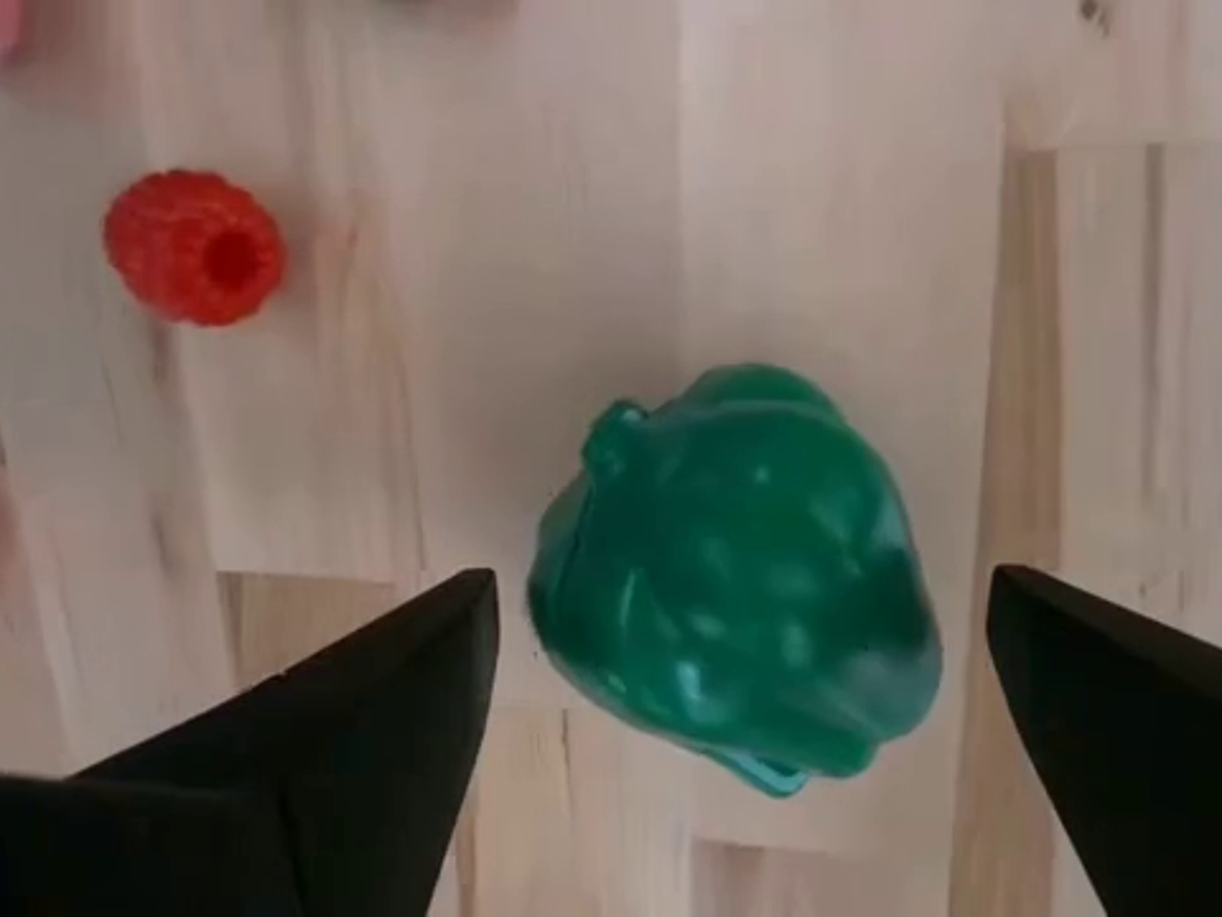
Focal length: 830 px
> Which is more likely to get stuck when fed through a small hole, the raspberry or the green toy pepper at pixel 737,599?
The green toy pepper.
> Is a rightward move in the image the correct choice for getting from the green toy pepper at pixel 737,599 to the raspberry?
No.
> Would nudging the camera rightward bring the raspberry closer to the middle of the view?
No.
